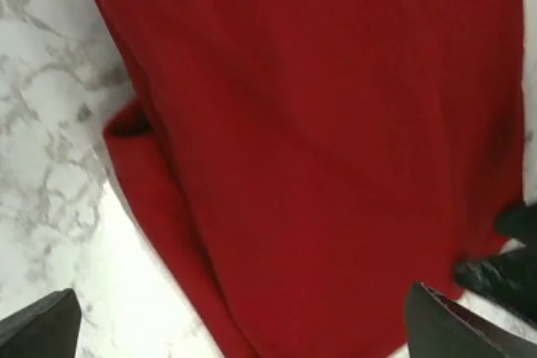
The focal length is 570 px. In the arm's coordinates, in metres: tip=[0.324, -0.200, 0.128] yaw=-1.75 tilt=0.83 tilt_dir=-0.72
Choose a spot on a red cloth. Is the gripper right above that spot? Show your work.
Red cloth: at (316, 143)
Where the gripper would land: (110, 230)
Offset right in the picture ~ 0.087 m
Offset up in the picture ~ 0.037 m
Picture right, in the arm's axes = (cos(yaw), sin(yaw)) = (cos(-1.75), sin(-1.75)) = (-0.178, -0.984)
Picture up, in the arm's axes = (-sin(yaw), cos(yaw)) = (0.984, -0.178)
Move = offset right * picture right + offset up * picture up = 0.087 * (-0.178, -0.984) + 0.037 * (0.984, -0.178) = (0.021, -0.092) m
Goal = tip + move = (0.324, -0.200) + (0.021, -0.092) = (0.345, -0.292) m
Distance to move = sqrt(0.021**2 + (-0.092)**2) = 0.094 m
Lined up (within 0.02 m)? 0.094 >= 0.02, so no
